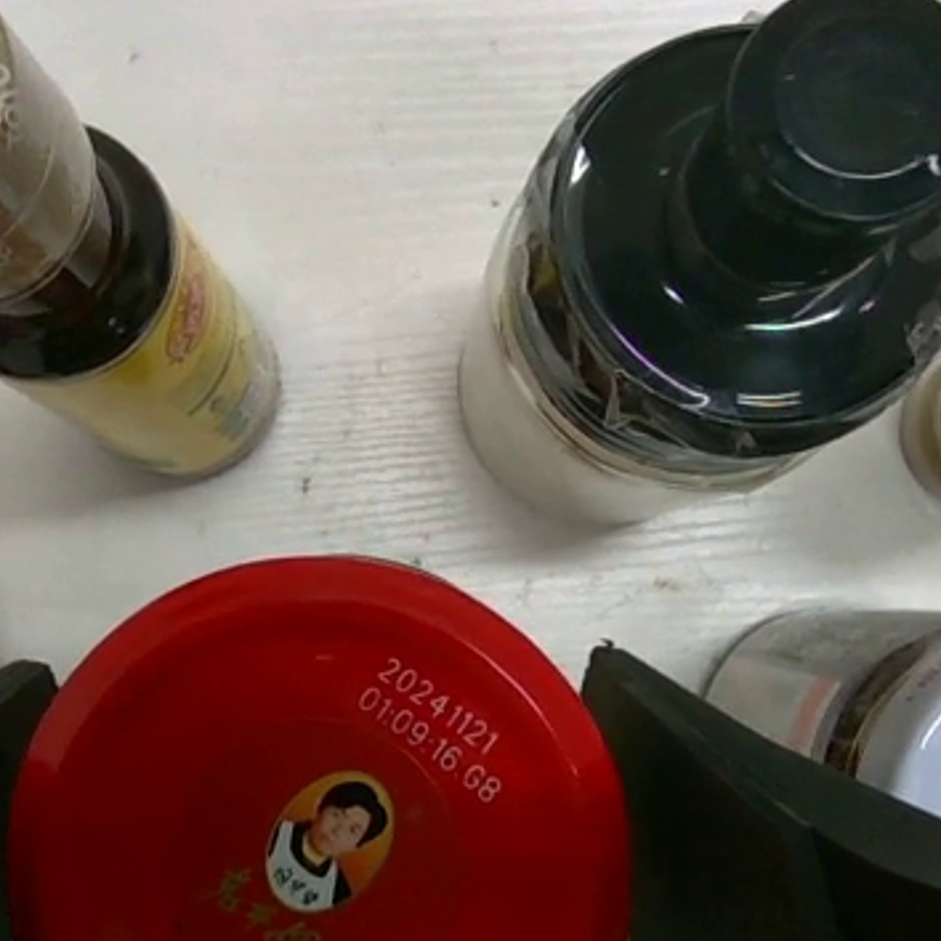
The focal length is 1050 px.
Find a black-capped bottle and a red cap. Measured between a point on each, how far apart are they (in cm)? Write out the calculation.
Black-capped bottle: at (729, 264), depth ≈ 12.0 cm
Red cap: at (322, 854), depth ≈ 10.5 cm
Offset in the image plane ≈ 7.8 cm
Depth offset = 12.0 − 10.5 = 1.5 cm
Distance = √(offset in the image plane² + depth offset²) = √(7.8² + 1.5²) = 7.9 cm
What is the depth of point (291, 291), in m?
0.245
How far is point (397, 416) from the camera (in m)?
0.243
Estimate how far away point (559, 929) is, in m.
0.103
